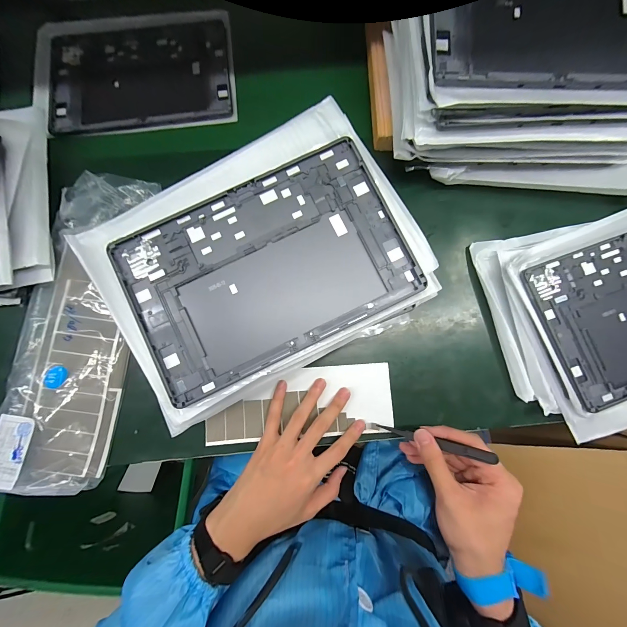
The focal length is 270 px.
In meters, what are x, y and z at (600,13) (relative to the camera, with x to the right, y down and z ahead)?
(0.302, -0.315, 0.289)

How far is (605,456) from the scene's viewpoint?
11.17 inches

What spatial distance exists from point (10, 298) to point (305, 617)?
46.1 centimetres

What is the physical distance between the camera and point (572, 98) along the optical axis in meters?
0.274

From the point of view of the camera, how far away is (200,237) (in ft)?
0.862

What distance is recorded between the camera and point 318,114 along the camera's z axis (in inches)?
10.70

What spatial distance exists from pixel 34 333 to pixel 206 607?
0.355m

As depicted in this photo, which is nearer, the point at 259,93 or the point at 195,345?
the point at 195,345

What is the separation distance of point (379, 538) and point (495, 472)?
0.182m

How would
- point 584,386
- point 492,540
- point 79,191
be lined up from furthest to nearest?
point 79,191 → point 584,386 → point 492,540

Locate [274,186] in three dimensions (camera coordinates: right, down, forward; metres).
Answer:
(-0.038, -0.124, 0.269)

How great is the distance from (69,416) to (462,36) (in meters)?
0.573

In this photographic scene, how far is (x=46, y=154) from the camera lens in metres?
0.336

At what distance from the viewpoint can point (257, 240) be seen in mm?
263

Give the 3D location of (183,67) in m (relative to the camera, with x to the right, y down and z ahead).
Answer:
(-0.194, -0.365, 0.408)

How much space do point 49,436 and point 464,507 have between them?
420 millimetres

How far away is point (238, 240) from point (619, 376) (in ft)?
1.411

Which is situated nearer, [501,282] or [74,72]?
[501,282]

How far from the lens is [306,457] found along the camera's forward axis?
288 mm

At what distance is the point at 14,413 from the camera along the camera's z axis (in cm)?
30.8

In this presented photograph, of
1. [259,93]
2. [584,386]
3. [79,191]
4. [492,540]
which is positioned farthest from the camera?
[259,93]

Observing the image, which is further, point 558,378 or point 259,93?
point 259,93

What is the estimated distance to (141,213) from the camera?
262mm
